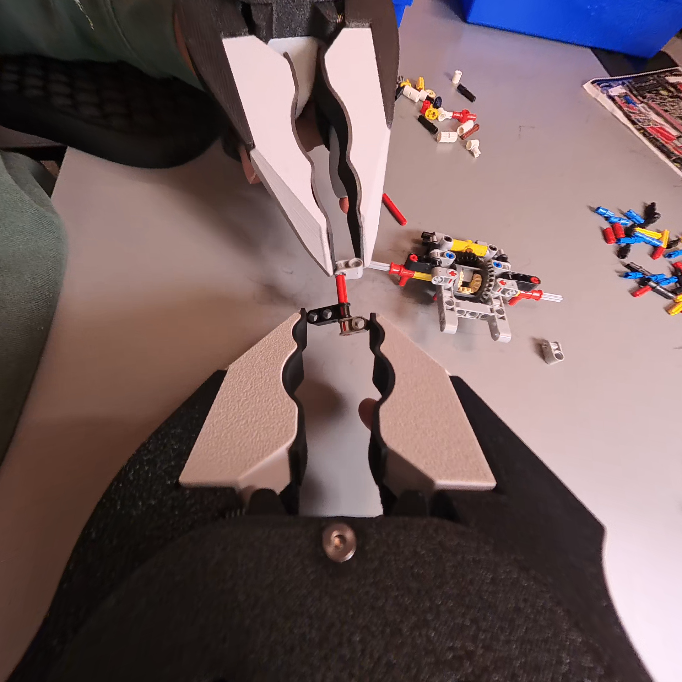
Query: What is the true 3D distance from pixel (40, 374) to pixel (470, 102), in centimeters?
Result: Roughly 41.8 centimeters in a straight line.
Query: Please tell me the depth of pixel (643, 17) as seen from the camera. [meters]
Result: The camera is 0.345 meters from pixel (643, 17).
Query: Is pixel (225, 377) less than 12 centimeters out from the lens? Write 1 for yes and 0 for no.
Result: 1
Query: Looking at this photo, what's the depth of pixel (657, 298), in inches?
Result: Somewhere near 8.9 inches.
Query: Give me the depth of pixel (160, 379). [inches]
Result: Looks like 6.2 inches.
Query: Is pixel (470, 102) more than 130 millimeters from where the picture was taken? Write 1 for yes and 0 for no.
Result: 1
